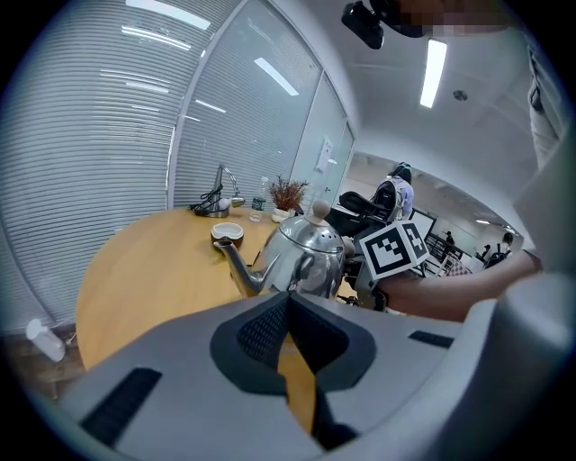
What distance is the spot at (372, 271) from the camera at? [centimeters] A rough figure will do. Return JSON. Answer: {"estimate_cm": 17}
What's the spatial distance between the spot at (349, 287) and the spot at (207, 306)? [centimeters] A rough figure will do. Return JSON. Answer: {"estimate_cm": 39}
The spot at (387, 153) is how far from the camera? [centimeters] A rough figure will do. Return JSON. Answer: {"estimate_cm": 244}
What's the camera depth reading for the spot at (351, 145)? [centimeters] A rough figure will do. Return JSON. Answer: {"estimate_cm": 267}
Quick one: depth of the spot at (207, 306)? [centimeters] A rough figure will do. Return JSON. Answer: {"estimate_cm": 22}
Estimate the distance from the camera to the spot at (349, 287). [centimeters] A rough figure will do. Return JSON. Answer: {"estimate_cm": 39}
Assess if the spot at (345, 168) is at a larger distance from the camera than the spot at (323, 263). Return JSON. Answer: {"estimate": true}
